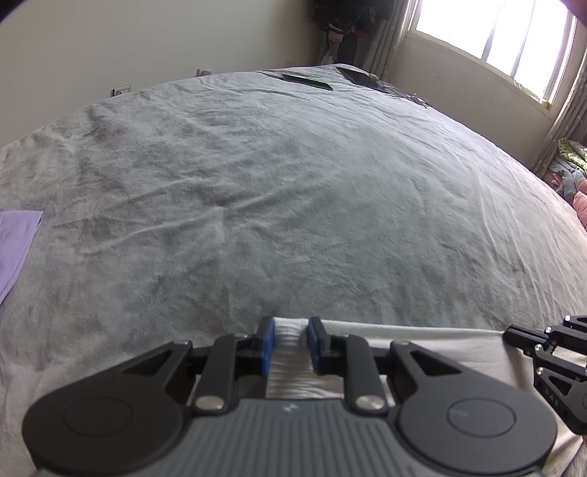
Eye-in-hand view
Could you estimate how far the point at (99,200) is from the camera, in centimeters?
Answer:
21.9
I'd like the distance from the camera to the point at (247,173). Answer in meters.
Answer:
0.287
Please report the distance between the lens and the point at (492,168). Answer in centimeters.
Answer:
60.1
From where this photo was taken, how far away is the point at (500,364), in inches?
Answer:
6.6
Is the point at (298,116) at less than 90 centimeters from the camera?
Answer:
yes
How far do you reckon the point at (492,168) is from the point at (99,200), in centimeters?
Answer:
88.5
